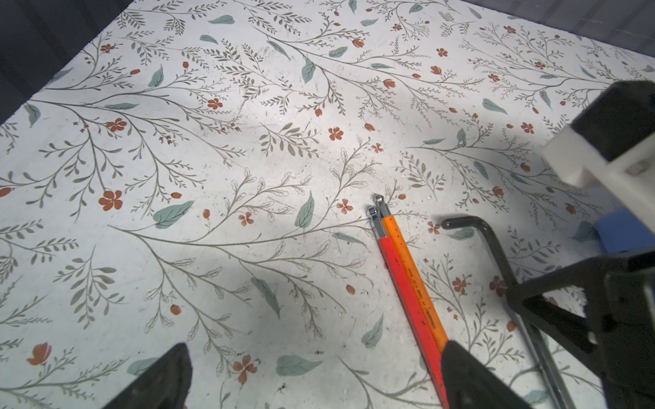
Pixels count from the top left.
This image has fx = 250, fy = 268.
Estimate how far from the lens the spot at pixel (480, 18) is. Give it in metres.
Looks like 0.415 metres.
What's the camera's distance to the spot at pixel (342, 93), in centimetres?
I'd say 29.7 centimetres.
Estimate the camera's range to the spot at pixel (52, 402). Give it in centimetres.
Looks like 14.2 centimetres.
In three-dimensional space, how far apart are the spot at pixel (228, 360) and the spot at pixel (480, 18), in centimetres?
Looks like 53.8 centimetres.
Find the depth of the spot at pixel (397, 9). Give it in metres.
0.390 metres or so.
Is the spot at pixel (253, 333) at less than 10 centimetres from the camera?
No
